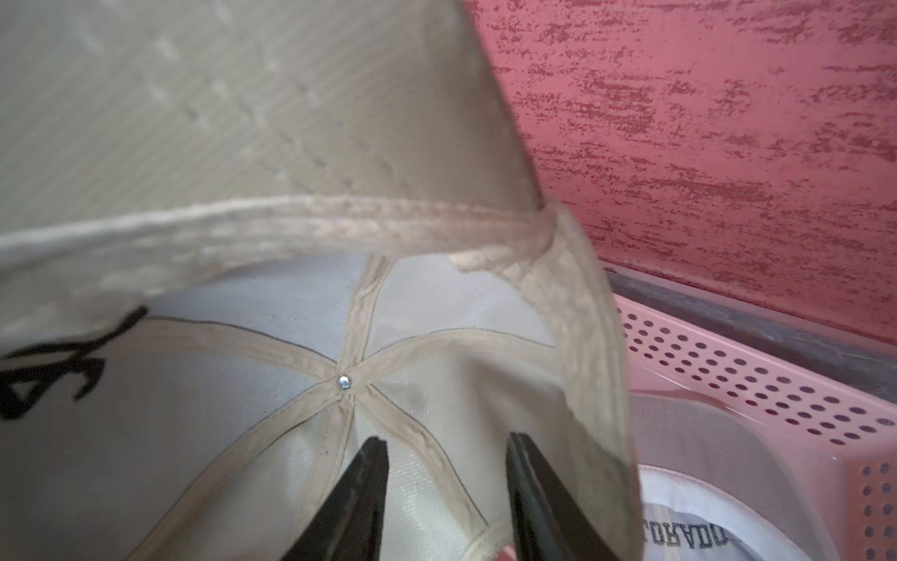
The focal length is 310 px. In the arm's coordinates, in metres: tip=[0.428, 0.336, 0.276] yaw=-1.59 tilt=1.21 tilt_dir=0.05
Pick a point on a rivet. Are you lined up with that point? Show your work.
Rivet: at (344, 382)
Spot straight below the gripper: (473, 506)
Offset right in the picture: about -0.085 m
Offset up in the picture: about 0.066 m
Picture right, in the arm's axes = (cos(yaw), sin(yaw)) = (cos(-1.59), sin(-1.59)) = (-0.019, -1.000)
Picture up, in the arm's axes = (-sin(yaw), cos(yaw)) = (1.000, -0.019)
Move = offset right * picture right + offset up * picture up = -0.085 * (-0.019, -1.000) + 0.066 * (1.000, -0.019) = (0.068, 0.084) m
Target = tip + move = (0.428, 0.336) + (0.068, 0.084) = (0.496, 0.420) m
Length of the move = sqrt(0.068^2 + 0.084^2) = 0.108 m
Lined up (within 0.02 m)? 0.108 >= 0.02, so no
